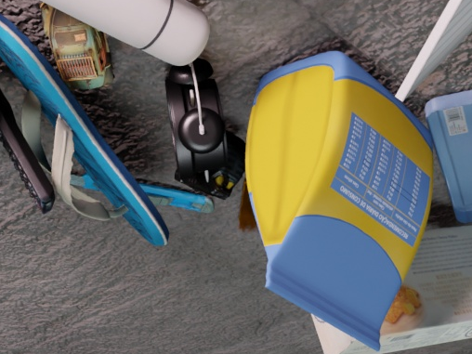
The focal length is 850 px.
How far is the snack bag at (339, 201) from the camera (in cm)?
71.8
